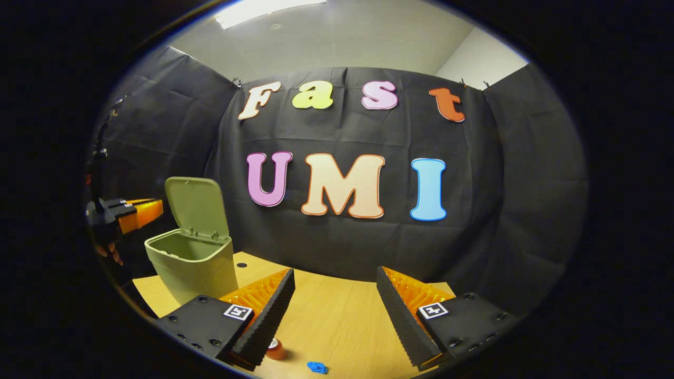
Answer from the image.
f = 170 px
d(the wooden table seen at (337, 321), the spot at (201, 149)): 1.297 meters.
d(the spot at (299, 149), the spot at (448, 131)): 0.723 meters.
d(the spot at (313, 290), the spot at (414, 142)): 0.822 meters.
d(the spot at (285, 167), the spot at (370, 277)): 0.705 meters.
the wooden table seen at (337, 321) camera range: 0.423 meters.
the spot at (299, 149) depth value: 0.782 meters.
